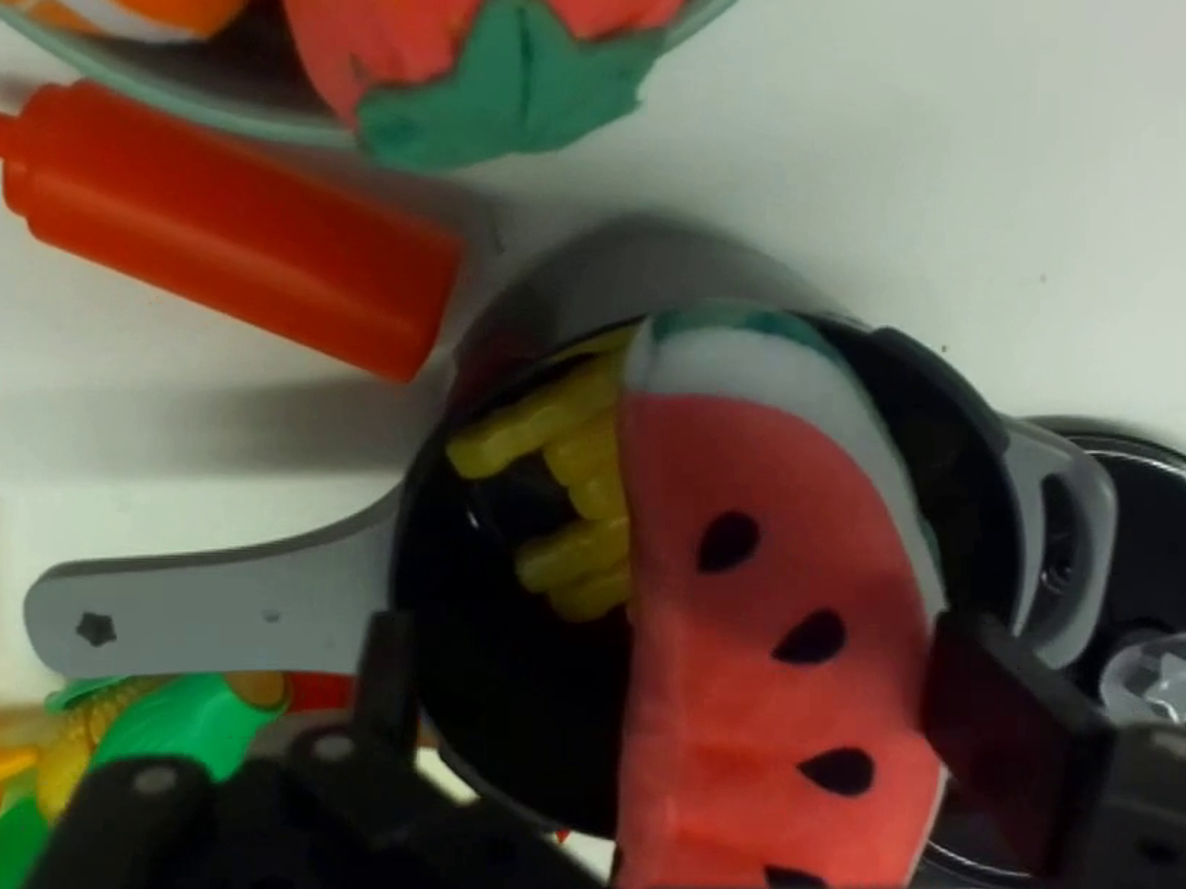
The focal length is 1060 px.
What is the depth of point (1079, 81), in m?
0.231
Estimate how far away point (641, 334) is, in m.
0.164
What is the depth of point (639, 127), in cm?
23.6
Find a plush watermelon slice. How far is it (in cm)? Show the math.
Location: (781, 784)
Edge pixels: (633, 599), (942, 602)
Apparent size = √((942 - 633)² + (602 - 599)²) = 309 px
Actual size ≈ 4.6 cm
Distance from the camera = focal length · actual size / apparent size = 1060 · 4.6 / 309 = 15.8 cm
